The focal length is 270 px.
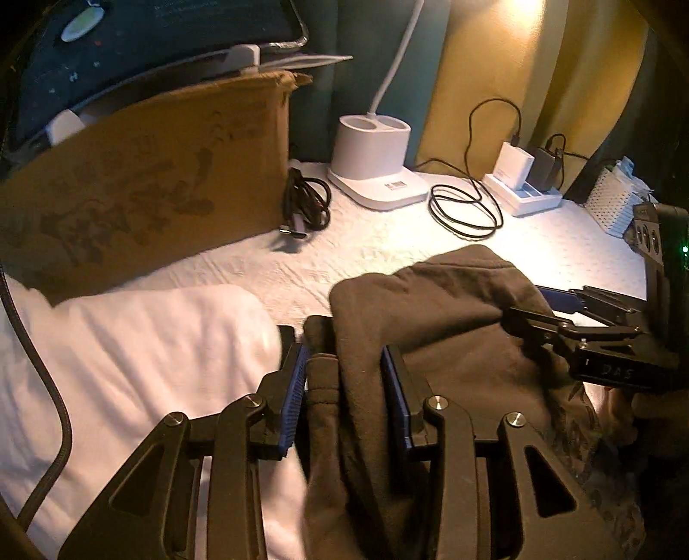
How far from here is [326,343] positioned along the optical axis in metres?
0.137

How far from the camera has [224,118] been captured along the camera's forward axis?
127mm

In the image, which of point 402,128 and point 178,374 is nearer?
point 178,374

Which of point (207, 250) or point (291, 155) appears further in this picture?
point (291, 155)

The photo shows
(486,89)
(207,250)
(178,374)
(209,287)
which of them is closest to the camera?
(178,374)

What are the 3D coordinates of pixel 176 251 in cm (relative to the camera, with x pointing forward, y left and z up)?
(17.4, 12.9, 2.5)

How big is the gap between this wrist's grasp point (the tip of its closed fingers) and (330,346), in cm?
0.8

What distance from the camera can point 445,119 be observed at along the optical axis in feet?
0.884

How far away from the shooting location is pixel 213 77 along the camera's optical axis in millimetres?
116

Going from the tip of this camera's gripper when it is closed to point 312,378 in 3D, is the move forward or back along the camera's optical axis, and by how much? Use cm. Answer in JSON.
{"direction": "back", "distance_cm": 2.5}

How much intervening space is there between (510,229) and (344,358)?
279 millimetres

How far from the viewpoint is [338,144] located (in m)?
0.250

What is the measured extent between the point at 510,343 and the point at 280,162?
206 mm

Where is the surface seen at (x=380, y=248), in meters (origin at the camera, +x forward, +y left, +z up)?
(0.219, -0.032, 0.030)

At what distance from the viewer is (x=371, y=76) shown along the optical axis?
21.4 centimetres

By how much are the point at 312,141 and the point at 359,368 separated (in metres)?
0.265

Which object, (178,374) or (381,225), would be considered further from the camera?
(381,225)

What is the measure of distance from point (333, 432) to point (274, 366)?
42 mm

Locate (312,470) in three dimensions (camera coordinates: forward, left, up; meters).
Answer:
(0.086, 0.012, -0.075)

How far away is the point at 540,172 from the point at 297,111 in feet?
1.185

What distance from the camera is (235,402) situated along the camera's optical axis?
0.242ft

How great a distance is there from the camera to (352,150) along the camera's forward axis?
24.6cm

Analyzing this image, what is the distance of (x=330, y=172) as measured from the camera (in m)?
0.278

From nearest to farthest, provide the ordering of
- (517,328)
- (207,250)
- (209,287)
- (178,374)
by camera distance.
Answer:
(178,374) < (209,287) < (517,328) < (207,250)

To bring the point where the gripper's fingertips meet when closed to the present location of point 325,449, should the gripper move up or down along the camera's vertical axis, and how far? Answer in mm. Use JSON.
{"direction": "down", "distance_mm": 31}

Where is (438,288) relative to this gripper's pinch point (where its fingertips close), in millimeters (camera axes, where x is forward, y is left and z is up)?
(36, -64, 31)

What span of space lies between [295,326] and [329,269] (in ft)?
0.179
